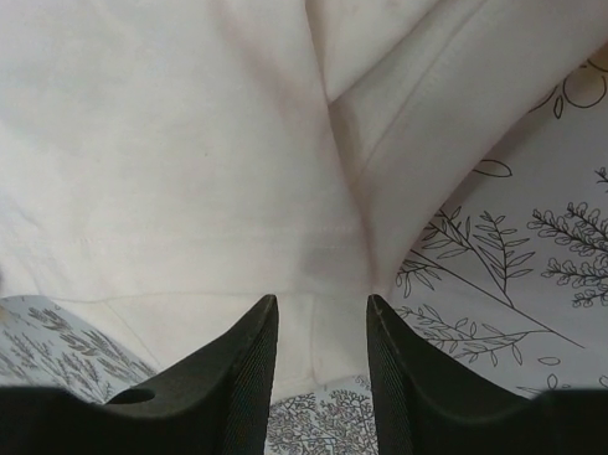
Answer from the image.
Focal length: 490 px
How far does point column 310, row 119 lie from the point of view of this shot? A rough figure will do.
~5 inches
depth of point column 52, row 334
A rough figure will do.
~11 inches
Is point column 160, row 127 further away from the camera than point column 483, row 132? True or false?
True
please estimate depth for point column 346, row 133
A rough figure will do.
~6 inches
